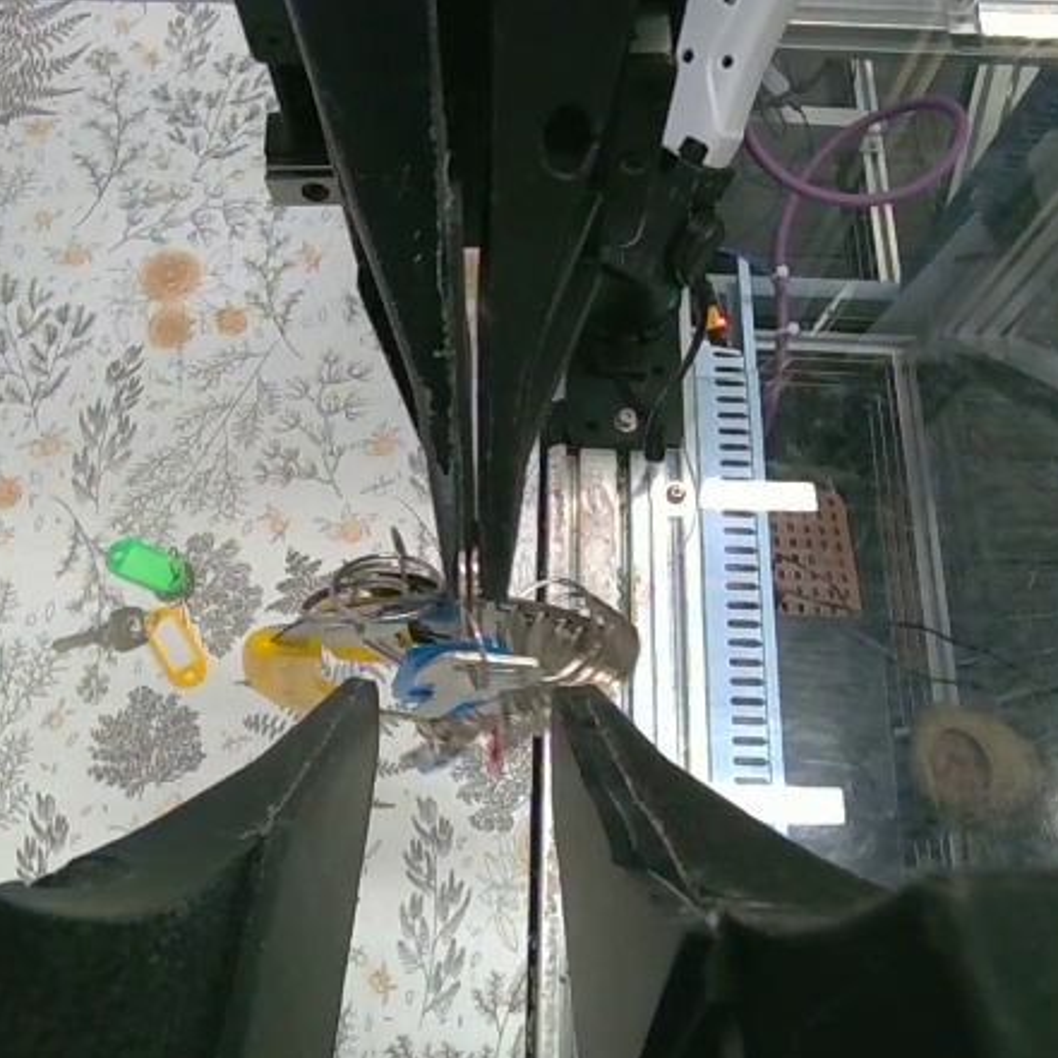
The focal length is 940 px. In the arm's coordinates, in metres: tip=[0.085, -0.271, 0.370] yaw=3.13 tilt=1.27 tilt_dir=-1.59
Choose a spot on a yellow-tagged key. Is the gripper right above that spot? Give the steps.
Yellow-tagged key: pixel (173, 641)
Where the gripper would land: (457, 886)
Offset right in the image ~ -0.160 m
Offset up in the image ~ 0.130 m
Image right, in the arm's axes = (cos(yaw), sin(yaw)) = (cos(3.13), sin(3.13)) = (-1.000, 0.012)
Image up, in the arm's axes = (-sin(yaw), cos(yaw)) = (-0.012, -1.000)
Move = offset right * image right + offset up * image up = -0.160 * (-1.000, 0.012) + 0.130 * (-0.012, -1.000) = (0.158, -0.132) m
New position = tip + move = (0.085, -0.271) + (0.158, -0.132) = (0.243, -0.403) m
Length of the move = sqrt(0.158**2 + (-0.132)**2) = 0.206 m
Lined up (within 0.02 m)? 0.206 >= 0.02, so no
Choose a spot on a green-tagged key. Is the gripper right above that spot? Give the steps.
Green-tagged key: pixel (164, 572)
Where the gripper would land: (457, 886)
Offset right in the image ~ -0.168 m
Offset up in the image ~ 0.169 m
Image right, in the arm's axes = (cos(yaw), sin(yaw)) = (cos(3.13), sin(3.13)) = (-1.000, 0.012)
Image up, in the arm's axes = (-sin(yaw), cos(yaw)) = (-0.012, -1.000)
Move = offset right * image right + offset up * image up = -0.168 * (-1.000, 0.012) + 0.169 * (-0.012, -1.000) = (0.166, -0.171) m
New position = tip + move = (0.085, -0.271) + (0.166, -0.171) = (0.251, -0.442) m
Length of the move = sqrt(0.166**2 + (-0.171)**2) = 0.238 m
Lined up (within 0.02 m)? 0.238 >= 0.02, so no
